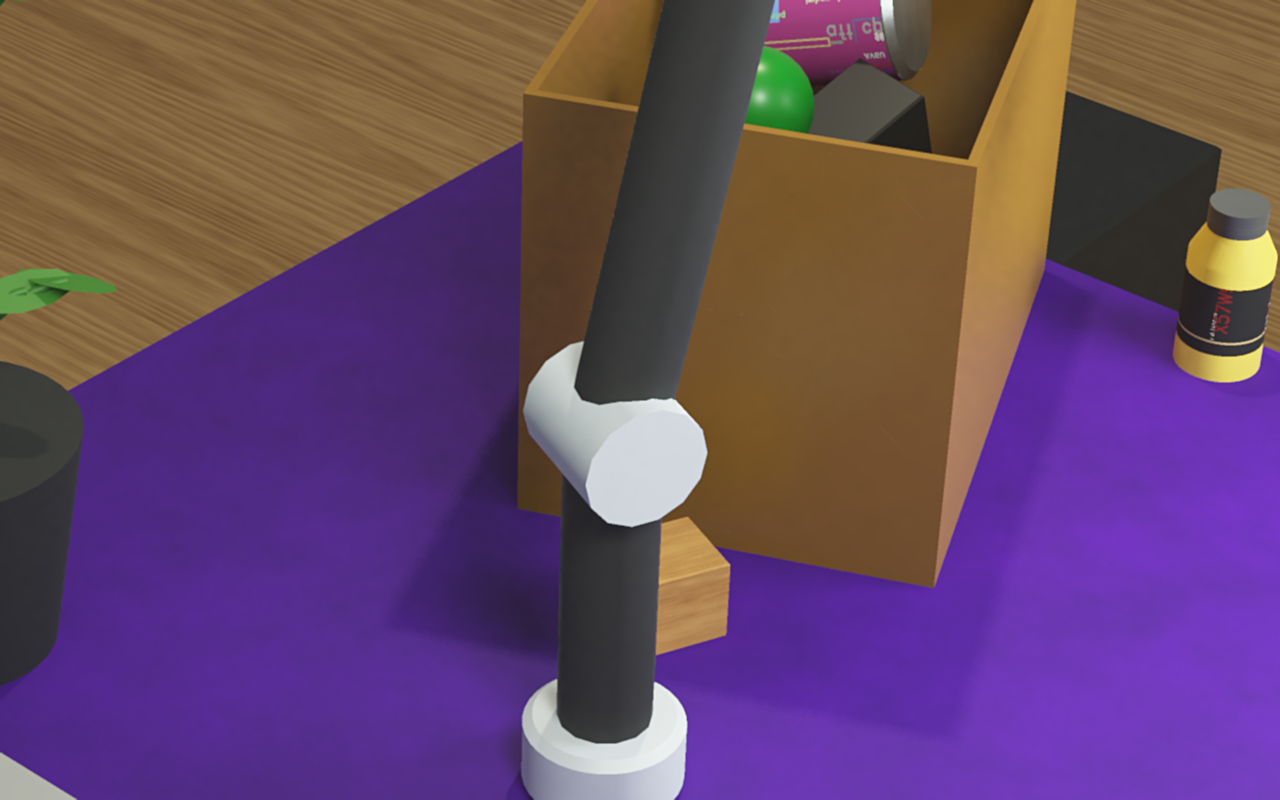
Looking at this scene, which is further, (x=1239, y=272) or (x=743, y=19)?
(x=1239, y=272)

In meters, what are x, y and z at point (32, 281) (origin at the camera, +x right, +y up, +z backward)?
(-0.254, 0.050, -1.330)

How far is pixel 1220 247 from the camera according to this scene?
157.7cm

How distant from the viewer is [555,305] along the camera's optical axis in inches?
56.33

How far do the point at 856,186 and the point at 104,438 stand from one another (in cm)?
40.9

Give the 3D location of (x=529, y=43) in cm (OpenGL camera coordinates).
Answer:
(-13.4, 43.1, -384.4)

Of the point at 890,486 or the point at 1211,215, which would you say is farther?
the point at 1211,215

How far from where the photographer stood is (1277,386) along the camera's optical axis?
160.9 centimetres

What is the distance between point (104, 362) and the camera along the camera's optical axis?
126.68 inches

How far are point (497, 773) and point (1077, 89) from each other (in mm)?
2577

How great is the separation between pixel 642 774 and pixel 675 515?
0.21 metres

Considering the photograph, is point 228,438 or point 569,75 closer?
point 569,75

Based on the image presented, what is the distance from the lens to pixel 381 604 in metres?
1.43

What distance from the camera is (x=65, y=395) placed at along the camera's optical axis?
1371 mm

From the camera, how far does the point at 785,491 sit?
1.45 m

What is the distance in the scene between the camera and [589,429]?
3.969 feet

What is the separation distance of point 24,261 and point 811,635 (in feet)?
6.90

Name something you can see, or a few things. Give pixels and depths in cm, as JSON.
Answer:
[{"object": "bottle", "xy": [1227, 289], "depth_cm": 158.1}]
